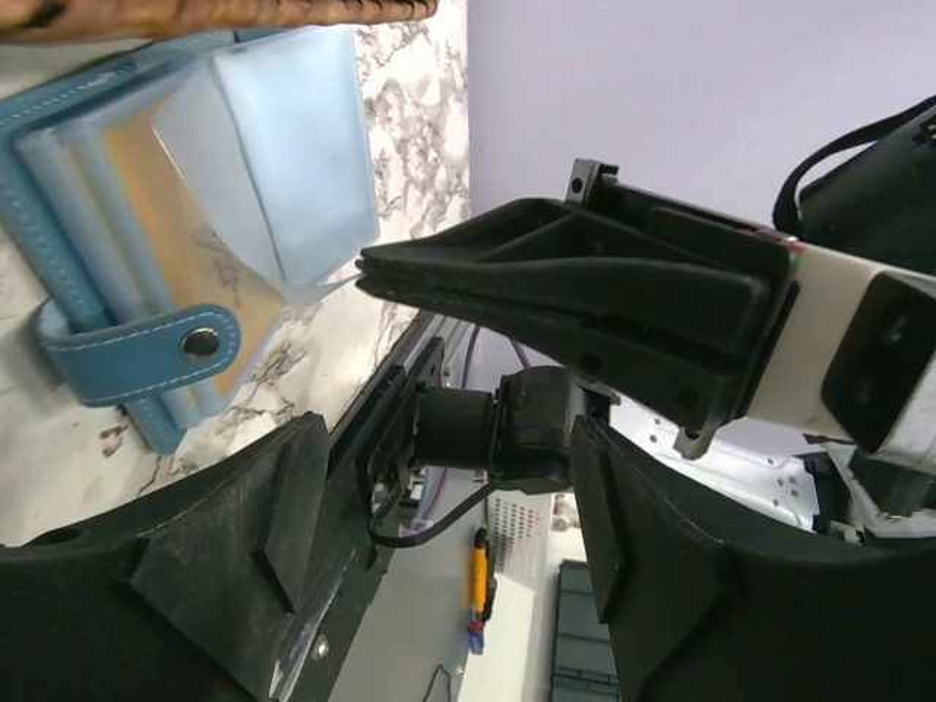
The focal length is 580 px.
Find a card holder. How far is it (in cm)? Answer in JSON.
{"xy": [114, 361], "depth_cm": 13.7}
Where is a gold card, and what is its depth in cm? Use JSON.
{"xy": [202, 271], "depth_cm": 17.2}
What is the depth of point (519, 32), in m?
0.58
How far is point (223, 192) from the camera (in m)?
0.18
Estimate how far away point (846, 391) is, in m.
0.17
